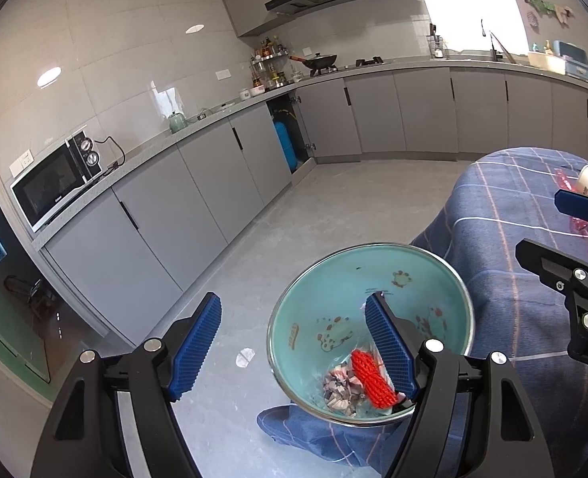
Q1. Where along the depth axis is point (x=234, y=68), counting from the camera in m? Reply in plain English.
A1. The distance between the lens and point (x=234, y=68) is 1.886 meters.

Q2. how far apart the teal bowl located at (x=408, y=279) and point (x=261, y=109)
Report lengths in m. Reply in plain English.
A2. The distance of the teal bowl located at (x=408, y=279) from point (x=261, y=109) is about 1.565 meters.

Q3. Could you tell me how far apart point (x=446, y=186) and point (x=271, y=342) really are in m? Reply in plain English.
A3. The segment joining point (x=446, y=186) and point (x=271, y=342) has a length of 1.581 meters.

